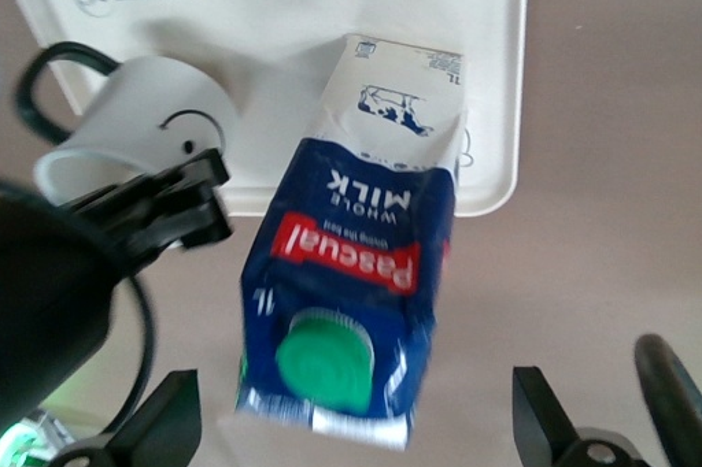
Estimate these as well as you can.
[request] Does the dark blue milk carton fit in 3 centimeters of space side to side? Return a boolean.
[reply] False
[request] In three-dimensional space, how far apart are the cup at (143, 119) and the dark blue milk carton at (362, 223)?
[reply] 15 centimeters.
